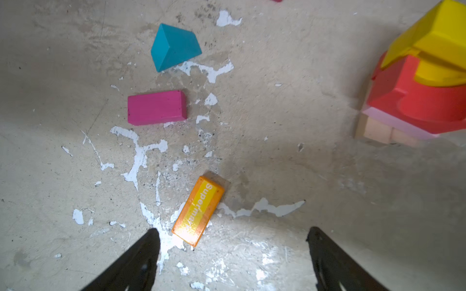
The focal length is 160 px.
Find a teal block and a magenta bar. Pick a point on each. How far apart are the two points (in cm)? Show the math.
Teal block: pixel (174, 46), depth ≈ 17.3 cm
Magenta bar: pixel (155, 107), depth ≈ 17.7 cm
Difference in the image plane ≈ 6.3 cm
Depth difference = 17.7 − 17.3 = 0.4 cm
Total distance = √(difference in the image plane² + depth difference²) = √(6.3² + 0.4²) = 6.3 cm
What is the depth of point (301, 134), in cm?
17.9
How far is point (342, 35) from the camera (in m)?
0.191
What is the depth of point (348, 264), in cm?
6.8
